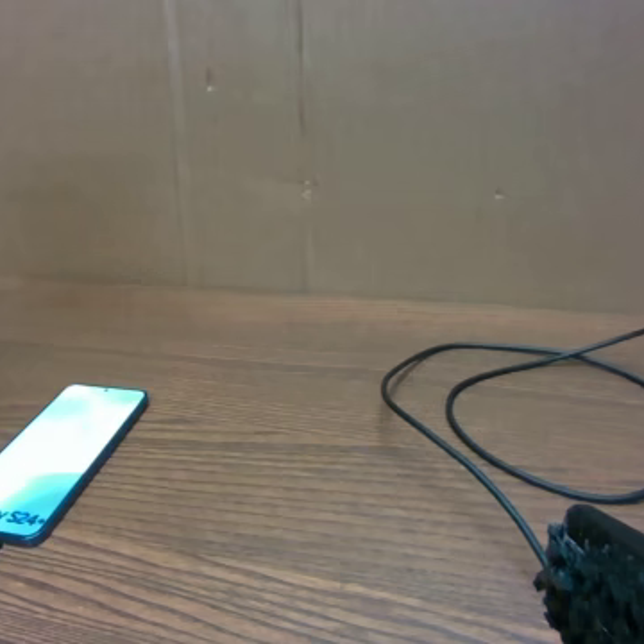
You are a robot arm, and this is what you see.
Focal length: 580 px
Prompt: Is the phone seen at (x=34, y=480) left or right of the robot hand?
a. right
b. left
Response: b

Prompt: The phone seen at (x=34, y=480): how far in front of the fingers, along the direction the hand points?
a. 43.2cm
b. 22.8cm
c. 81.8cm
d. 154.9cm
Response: b

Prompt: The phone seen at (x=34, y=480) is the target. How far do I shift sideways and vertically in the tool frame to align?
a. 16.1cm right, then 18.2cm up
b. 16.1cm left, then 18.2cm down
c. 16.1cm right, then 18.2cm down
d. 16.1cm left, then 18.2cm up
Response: b

